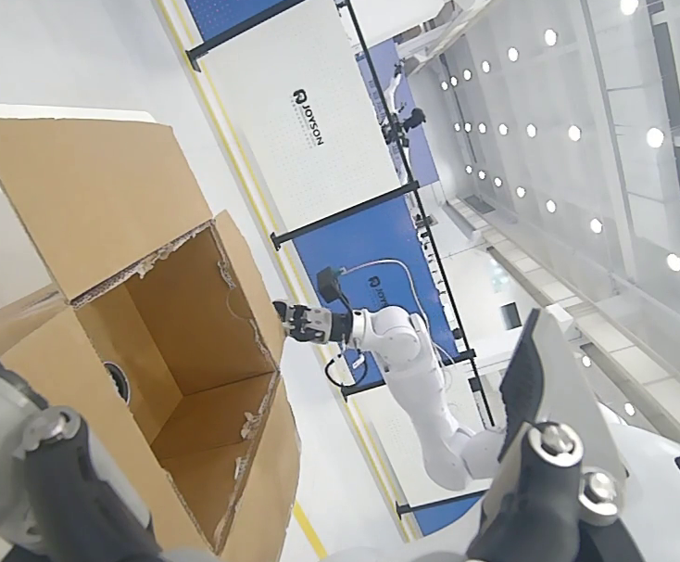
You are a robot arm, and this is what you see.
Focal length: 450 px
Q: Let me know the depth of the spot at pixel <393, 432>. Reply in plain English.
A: Measured from the camera, the spot at pixel <393, 432> is 12ft away.
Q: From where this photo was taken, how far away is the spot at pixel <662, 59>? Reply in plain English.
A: The depth of the spot at pixel <662, 59> is 16ft.
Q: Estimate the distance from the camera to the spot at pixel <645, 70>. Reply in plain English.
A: The camera depth at the spot at pixel <645, 70> is 17ft.
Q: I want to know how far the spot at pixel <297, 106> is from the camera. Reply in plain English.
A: Relative to the camera, the spot at pixel <297, 106> sits at a depth of 10ft.
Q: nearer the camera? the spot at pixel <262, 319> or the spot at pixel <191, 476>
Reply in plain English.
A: Of the spot at pixel <262, 319> and the spot at pixel <191, 476>, the shallower in depth is the spot at pixel <191, 476>.
